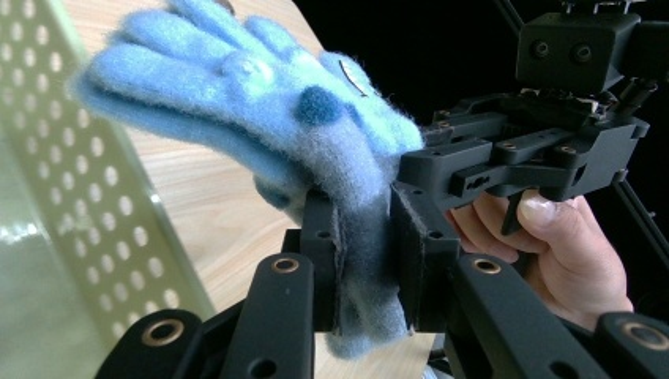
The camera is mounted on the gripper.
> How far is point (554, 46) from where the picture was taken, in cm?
Estimated at 16.9 centimetres.
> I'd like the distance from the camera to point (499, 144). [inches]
The camera is 5.2 inches from point (499, 144).
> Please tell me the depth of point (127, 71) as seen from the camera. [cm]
I'd estimate 7.8 centimetres.
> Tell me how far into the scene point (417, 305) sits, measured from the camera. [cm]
Its depth is about 7.2 centimetres.
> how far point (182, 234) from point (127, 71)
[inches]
I get 7.0 inches.
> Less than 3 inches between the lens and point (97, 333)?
no
